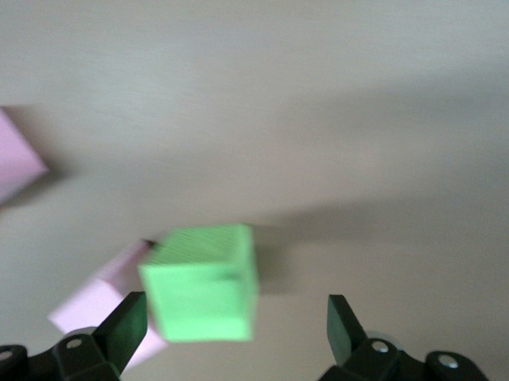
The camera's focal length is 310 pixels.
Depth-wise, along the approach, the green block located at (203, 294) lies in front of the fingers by 1 in.
